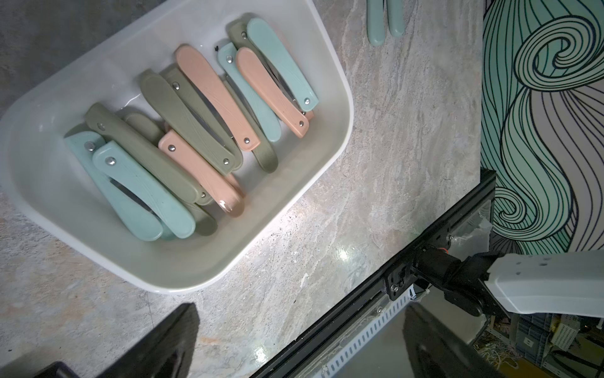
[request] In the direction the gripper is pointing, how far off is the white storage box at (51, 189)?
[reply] Approximately 6.9 cm.
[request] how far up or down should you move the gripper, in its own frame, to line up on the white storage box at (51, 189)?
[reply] Move the gripper 2.4 cm up.
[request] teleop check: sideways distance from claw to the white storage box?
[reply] About 17.1 cm left.
